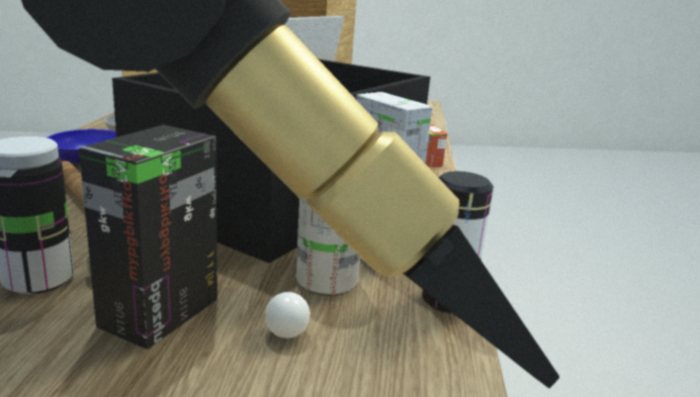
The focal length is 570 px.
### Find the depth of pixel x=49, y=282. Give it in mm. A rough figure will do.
about 545 millimetres

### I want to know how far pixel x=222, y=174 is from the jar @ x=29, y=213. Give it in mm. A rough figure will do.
about 202 millimetres

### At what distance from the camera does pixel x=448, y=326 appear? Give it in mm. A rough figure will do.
about 553 millimetres

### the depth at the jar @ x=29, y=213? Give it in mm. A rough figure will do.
about 512 millimetres

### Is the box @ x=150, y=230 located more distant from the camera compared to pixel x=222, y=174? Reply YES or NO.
NO

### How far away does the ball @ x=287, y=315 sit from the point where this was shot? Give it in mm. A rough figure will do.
about 493 millimetres

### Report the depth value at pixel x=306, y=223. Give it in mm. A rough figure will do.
about 563 millimetres

